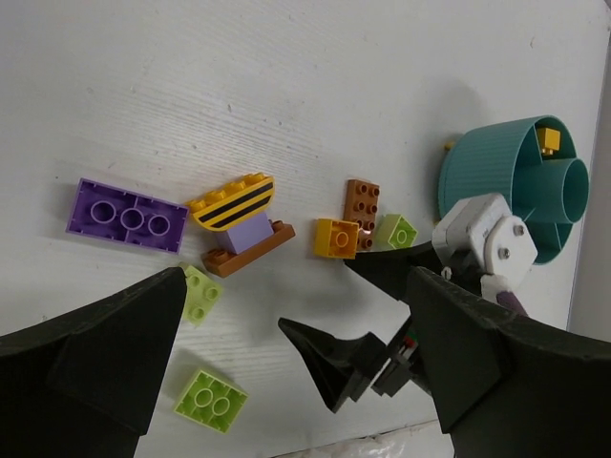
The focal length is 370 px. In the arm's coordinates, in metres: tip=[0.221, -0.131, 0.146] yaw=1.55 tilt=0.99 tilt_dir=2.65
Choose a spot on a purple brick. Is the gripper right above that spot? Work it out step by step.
Purple brick: pixel (107, 212)
Going straight down, the gripper lands at: (187, 250)
Offset right in the picture ≈ -0.053 m
Offset up in the picture ≈ 0.027 m
Picture right, in the arm's axes = (cos(yaw), sin(yaw)) = (cos(1.55), sin(1.55)) = (0.021, 1.000)
Picture up, in the arm's axes = (-sin(yaw), cos(yaw)) = (-1.000, 0.021)
Move = offset right × picture right + offset up × picture up = -0.053 × (0.021, 1.000) + 0.027 × (-1.000, 0.021) = (-0.028, -0.052) m
Target = tip + move = (0.221, -0.131) + (-0.028, -0.052) = (0.193, -0.183) m
Length of the move = √((-0.028)² + (-0.052)²) = 0.059 m
Lined up (within 0.02 m)? 0.059 ≥ 0.02, so no
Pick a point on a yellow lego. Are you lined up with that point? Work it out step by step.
Yellow lego: pixel (336, 240)
Going straight down, the gripper lands at: (187, 250)
Offset right in the picture ≈ 0.118 m
Offset up in the picture ≈ 0.003 m
Picture right, in the arm's axes = (cos(yaw), sin(yaw)) = (cos(1.55), sin(1.55)) = (0.021, 1.000)
Picture up, in the arm's axes = (-sin(yaw), cos(yaw)) = (-1.000, 0.021)
Move = offset right × picture right + offset up × picture up = 0.118 × (0.021, 1.000) + 0.003 × (-1.000, 0.021) = (-0.001, 0.118) m
Target = tip + move = (0.221, -0.131) + (-0.001, 0.118) = (0.220, -0.013) m
Length of the move = √((-0.001)² + 0.118²) = 0.118 m
Lined up (within 0.02 m)? 0.118 ≥ 0.02, so no
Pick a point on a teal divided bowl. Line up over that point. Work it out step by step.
Teal divided bowl: pixel (497, 157)
Going straight down, the gripper lands at: (187, 250)
Offset right in the picture ≈ 0.260 m
Offset up in the picture ≈ 0.077 m
Picture right, in the arm's axes = (cos(yaw), sin(yaw)) = (cos(1.55), sin(1.55)) = (0.021, 1.000)
Picture up, in the arm's axes = (-sin(yaw), cos(yaw)) = (-1.000, 0.021)
Move = offset right × picture right + offset up × picture up = 0.260 × (0.021, 1.000) + 0.077 × (-1.000, 0.021) = (-0.072, 0.262) m
Target = tip + move = (0.221, -0.131) + (-0.072, 0.262) = (0.149, 0.131) m
Length of the move = √((-0.072)² + 0.262²) = 0.272 m
Lined up before moving (within 0.02 m)? 0.272 ≥ 0.02, so no
